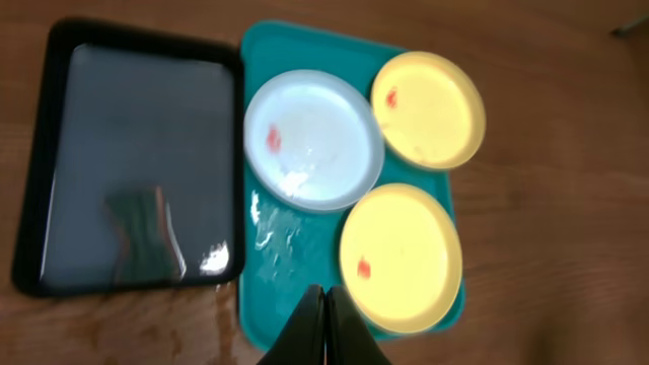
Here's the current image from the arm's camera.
How much distance separates the camera from point column 390, row 272?

421 mm

What's the camera's distance to point column 253, row 150?

387 mm

Is point column 82, row 205 more than 100 mm from where the picture was taken?

Yes

When you look at this picture and think about how far things are from the camera, which would you say is nearer, point column 200, row 279 or point column 502, row 235?

Point column 200, row 279

Quick one: depth of point column 112, row 17?

375 mm

Estimate the camera's range to point column 146, row 171.

344 mm

Can you estimate how far point column 253, row 150 is from point column 146, row 171?

115 mm

